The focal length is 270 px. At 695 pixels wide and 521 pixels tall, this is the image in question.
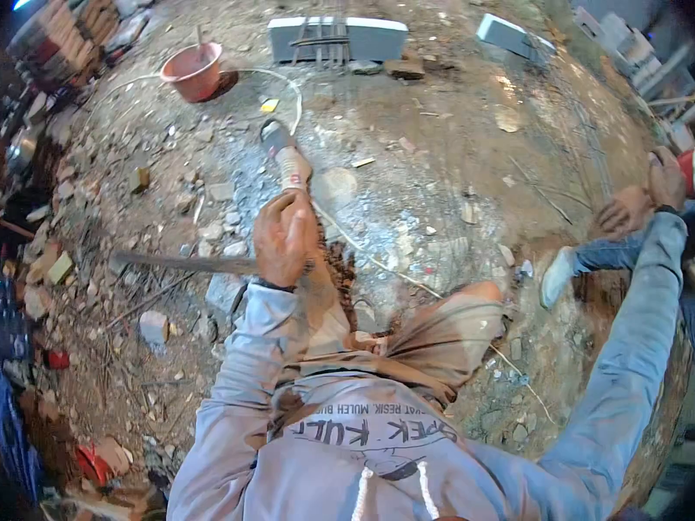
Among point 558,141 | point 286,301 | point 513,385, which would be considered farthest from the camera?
point 558,141

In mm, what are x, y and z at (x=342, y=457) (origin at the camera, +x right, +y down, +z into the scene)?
(-4, 210, 228)

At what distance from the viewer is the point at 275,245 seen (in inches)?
13.46

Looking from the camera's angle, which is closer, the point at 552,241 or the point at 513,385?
the point at 513,385

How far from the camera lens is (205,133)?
887mm

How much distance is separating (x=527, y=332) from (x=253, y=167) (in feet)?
3.905

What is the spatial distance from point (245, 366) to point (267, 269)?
0.136 meters

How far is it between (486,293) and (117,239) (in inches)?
50.48

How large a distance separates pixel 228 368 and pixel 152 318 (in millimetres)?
665

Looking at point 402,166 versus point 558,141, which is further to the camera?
point 558,141

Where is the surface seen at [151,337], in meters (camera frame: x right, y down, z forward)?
(-0.679, 0.274, 0.722)

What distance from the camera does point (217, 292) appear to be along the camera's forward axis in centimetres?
73.1

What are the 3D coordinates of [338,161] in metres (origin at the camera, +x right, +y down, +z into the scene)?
(-0.030, -0.346, 0.890)

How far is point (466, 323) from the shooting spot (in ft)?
1.641

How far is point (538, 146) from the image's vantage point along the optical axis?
98.4 centimetres

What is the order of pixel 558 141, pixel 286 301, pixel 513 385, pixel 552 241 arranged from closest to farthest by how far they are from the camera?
pixel 286 301, pixel 513 385, pixel 552 241, pixel 558 141

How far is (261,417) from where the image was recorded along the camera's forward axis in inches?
11.90

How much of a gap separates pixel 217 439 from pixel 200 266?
665 mm

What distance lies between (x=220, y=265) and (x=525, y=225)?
1.144 m

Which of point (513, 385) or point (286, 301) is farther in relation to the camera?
point (513, 385)

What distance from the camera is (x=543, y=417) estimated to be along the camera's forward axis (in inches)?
29.64

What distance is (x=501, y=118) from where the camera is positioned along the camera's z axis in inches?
39.56

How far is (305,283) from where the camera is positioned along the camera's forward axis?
0.550m
